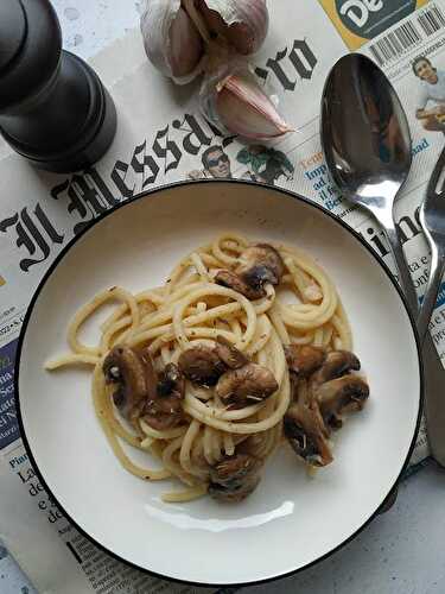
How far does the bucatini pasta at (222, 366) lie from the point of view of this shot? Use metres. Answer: 0.514 m
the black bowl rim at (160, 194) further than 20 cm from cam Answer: yep
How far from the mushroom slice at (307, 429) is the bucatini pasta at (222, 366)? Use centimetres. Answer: 4.9 cm
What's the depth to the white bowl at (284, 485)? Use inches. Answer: 21.1 in
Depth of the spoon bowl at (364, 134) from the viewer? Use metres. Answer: 0.548 m
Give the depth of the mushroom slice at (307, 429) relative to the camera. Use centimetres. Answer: 51.5 cm
